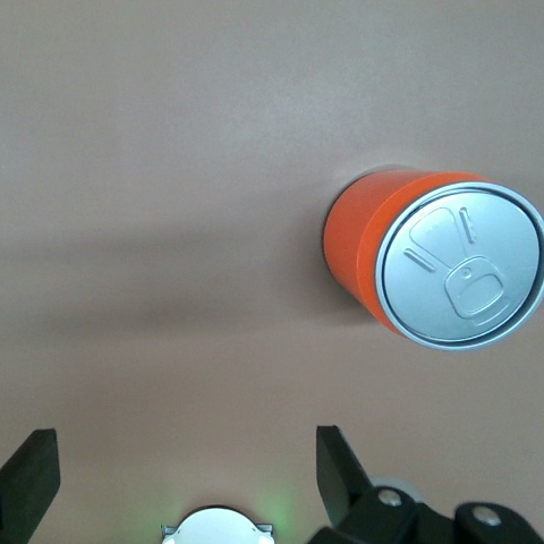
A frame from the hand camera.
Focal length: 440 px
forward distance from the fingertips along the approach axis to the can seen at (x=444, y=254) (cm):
24.7
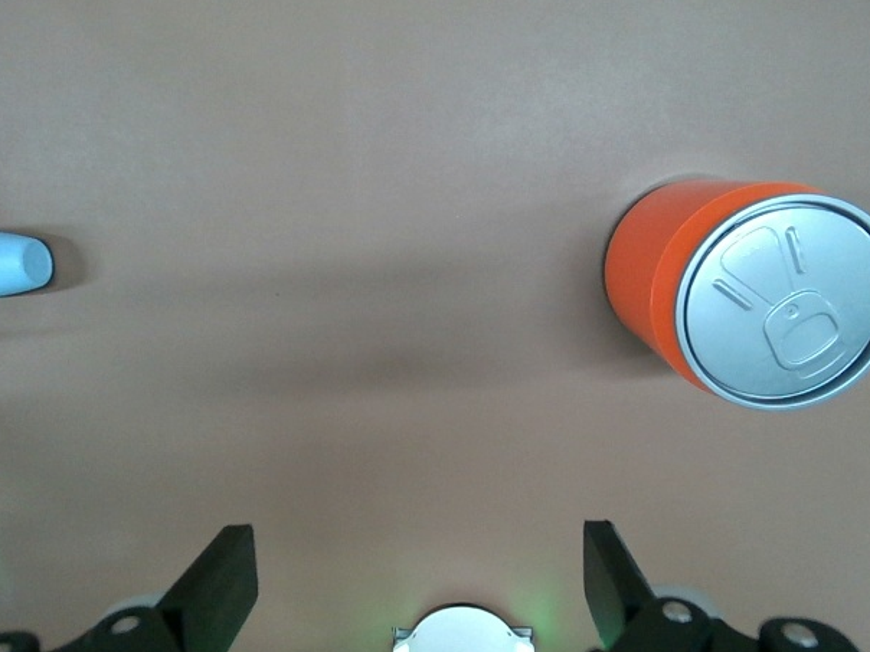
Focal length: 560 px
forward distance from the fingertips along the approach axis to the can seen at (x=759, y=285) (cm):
24.5
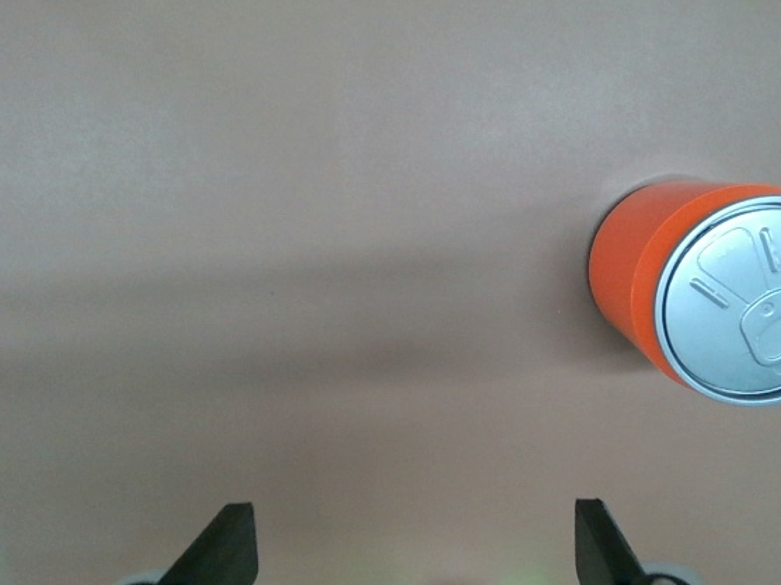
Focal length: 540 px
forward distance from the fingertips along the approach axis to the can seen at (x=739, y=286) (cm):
24.6
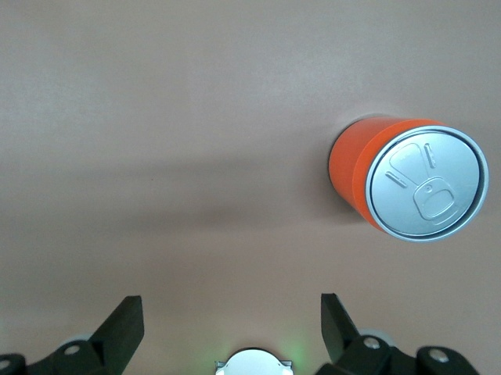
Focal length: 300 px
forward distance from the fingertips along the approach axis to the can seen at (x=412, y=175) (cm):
24.6
